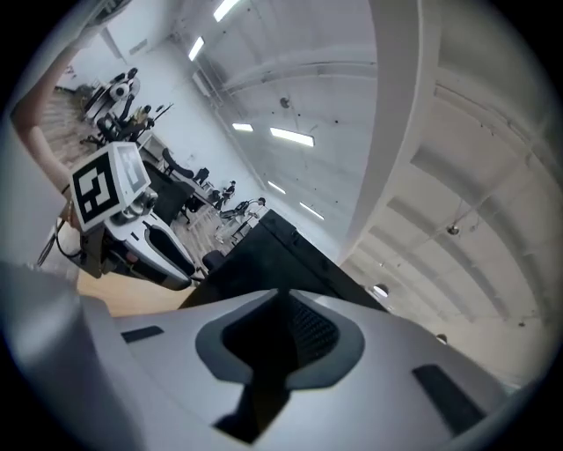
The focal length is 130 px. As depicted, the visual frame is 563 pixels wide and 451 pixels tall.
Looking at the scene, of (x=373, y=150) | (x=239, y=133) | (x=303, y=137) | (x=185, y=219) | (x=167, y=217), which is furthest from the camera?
(x=239, y=133)

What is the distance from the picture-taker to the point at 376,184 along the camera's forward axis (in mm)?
1058

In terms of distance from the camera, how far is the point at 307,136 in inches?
84.32

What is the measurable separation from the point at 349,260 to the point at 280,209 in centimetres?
443.4

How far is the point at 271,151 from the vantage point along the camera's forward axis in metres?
5.35

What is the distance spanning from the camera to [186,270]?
0.620 ft

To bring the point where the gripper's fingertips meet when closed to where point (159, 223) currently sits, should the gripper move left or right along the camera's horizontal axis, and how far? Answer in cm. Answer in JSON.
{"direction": "left", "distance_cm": 19.1}

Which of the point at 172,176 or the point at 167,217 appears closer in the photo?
the point at 167,217

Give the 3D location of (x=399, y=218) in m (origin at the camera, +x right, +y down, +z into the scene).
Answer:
(3.135, -0.188, 2.935)

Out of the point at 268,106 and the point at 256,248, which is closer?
the point at 256,248

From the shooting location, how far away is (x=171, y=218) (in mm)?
1003

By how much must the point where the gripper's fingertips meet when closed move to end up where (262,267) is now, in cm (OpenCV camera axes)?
(-2.2, 0.2, 6.5)

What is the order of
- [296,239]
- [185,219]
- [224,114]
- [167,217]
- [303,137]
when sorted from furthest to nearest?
1. [224,114]
2. [185,219]
3. [303,137]
4. [167,217]
5. [296,239]

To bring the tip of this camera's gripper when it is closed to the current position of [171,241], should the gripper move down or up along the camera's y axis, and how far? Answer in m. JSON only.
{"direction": "up", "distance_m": 0.027}

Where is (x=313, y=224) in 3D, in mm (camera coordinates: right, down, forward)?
(1399, -78, 6193)

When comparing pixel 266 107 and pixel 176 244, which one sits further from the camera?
pixel 266 107

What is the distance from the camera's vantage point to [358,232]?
2.03m

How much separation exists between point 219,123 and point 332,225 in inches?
257.63

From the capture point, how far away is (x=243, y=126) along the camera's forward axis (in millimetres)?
3460

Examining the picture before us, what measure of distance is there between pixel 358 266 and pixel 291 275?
739.9cm

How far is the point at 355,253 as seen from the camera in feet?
18.97

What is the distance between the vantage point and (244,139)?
206.35 inches

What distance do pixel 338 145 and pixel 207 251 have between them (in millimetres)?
3894

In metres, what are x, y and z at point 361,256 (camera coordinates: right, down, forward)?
(3.611, 1.449, 5.653)

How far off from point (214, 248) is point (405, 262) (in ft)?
19.49

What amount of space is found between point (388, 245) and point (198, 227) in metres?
5.91

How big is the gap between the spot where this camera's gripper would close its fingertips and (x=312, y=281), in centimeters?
5.8
